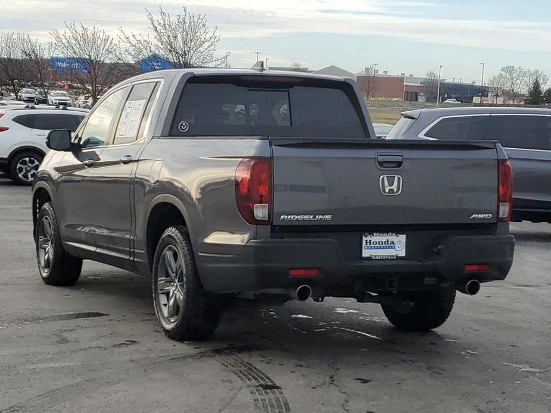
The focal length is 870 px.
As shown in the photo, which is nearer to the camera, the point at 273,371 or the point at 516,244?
the point at 273,371

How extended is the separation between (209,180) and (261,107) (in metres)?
1.50

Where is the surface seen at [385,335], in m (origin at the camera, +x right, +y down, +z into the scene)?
(0.83, 0.98, 6.61)

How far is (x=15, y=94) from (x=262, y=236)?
5659cm

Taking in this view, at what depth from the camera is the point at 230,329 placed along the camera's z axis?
6.61m

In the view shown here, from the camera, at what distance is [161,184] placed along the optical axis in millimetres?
6094

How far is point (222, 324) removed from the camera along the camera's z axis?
6.77 metres

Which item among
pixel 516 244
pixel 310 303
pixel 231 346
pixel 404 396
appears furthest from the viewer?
pixel 516 244

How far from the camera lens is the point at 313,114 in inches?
278

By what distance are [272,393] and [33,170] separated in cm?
1557

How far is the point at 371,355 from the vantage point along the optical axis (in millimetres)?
5945

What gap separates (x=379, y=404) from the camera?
4.85 meters

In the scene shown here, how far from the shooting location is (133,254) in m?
6.71

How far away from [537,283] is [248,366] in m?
4.63

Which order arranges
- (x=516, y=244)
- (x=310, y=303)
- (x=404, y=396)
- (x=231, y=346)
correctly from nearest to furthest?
(x=404, y=396)
(x=231, y=346)
(x=310, y=303)
(x=516, y=244)

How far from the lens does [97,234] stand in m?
7.22

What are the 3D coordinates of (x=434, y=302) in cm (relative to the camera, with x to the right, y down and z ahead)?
(119, 72, 657)

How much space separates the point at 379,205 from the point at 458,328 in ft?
6.31

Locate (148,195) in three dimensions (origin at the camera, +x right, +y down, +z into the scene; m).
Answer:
(-0.92, -0.08, 6.29)

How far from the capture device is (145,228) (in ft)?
21.1

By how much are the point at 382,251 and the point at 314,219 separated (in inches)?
21.1

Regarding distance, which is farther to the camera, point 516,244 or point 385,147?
point 516,244

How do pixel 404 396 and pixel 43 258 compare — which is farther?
pixel 43 258
